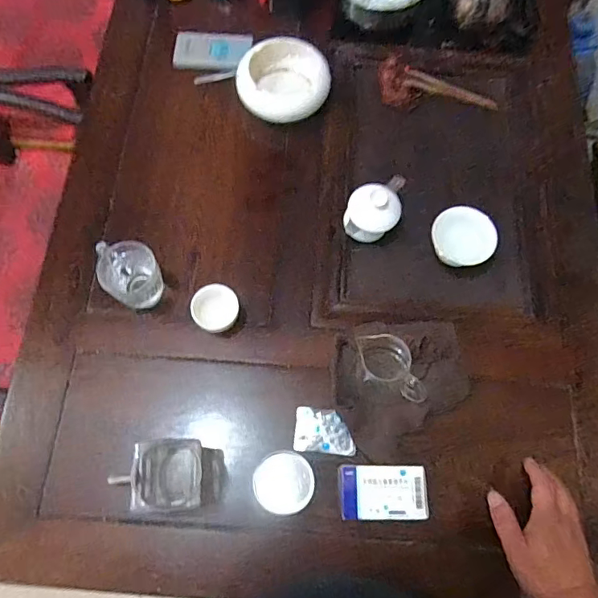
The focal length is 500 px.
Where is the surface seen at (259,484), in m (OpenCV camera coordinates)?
(-0.052, 0.243, 0.651)

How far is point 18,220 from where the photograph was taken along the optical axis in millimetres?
1035

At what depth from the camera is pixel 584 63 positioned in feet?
4.006

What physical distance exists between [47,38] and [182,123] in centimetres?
66.5

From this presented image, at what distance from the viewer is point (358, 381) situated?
0.661 metres

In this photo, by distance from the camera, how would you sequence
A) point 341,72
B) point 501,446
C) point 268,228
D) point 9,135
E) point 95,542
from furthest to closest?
point 9,135 > point 341,72 > point 268,228 > point 501,446 > point 95,542

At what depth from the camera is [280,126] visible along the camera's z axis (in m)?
0.821

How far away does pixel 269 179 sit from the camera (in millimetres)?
789

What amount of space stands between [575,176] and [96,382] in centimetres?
79.9

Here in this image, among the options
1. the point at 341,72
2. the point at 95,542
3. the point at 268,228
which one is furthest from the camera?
the point at 341,72

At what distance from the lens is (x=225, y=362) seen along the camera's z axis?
698 mm

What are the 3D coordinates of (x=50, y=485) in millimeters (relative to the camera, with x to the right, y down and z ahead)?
(-319, 239, 635)

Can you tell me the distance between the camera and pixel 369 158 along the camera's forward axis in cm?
82.8

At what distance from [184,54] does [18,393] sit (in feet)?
1.979

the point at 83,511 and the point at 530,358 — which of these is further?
the point at 530,358

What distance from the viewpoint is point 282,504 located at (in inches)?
25.18

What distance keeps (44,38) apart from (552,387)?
133.0cm

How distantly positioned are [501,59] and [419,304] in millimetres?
509

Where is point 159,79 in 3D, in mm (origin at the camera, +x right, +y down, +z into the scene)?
(-235, -370, 837)

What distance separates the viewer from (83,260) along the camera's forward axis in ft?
2.409

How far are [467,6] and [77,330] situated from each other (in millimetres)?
841

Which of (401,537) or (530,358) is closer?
(401,537)

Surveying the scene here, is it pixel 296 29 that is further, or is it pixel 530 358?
pixel 296 29
